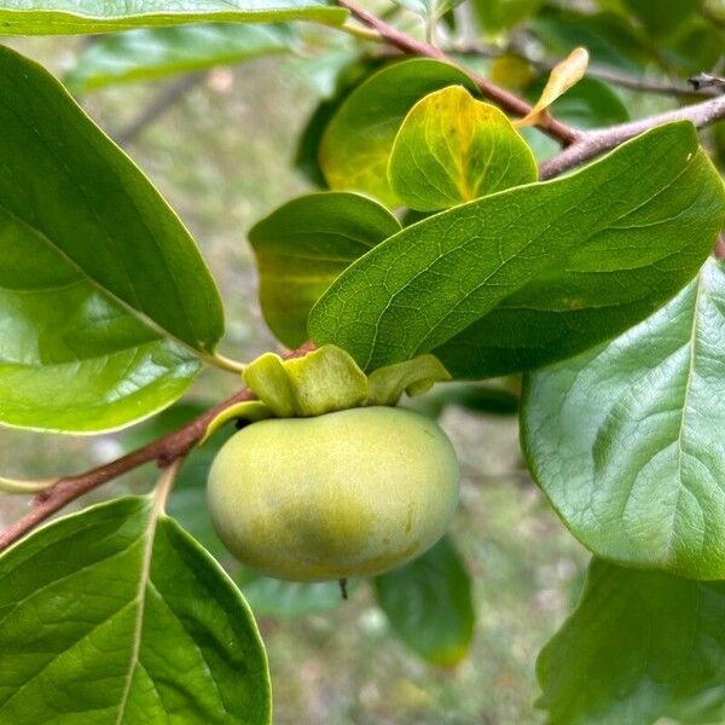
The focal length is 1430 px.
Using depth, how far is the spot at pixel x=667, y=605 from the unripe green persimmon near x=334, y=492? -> Around 12.1 centimetres.
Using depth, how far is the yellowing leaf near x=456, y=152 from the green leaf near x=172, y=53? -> Around 21.5 centimetres.
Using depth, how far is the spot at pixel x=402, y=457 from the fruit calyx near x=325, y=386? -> Around 2.5 centimetres.
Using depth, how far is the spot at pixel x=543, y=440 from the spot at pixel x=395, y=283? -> Around 5.9 centimetres.
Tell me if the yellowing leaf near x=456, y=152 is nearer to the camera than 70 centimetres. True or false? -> True.
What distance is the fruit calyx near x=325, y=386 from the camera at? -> Around 33.6 centimetres.
